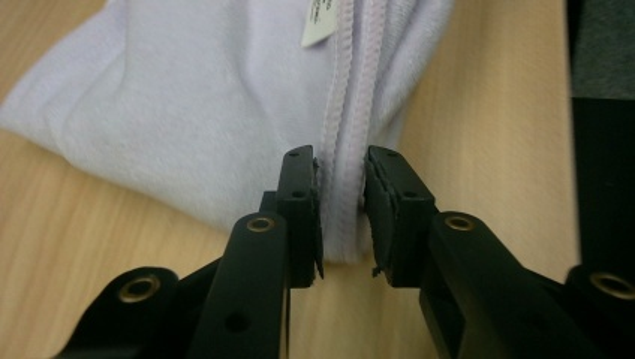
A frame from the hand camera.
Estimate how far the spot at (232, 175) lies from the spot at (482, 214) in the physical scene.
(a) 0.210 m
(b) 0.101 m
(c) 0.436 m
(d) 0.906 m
b
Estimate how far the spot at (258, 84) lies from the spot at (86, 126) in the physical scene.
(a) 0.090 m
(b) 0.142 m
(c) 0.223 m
a
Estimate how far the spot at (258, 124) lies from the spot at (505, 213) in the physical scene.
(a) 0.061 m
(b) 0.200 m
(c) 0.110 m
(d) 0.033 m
c
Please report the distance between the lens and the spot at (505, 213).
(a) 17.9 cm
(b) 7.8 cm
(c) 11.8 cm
c
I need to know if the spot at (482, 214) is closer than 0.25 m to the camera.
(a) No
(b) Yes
b
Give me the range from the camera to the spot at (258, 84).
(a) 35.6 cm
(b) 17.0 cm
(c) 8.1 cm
b
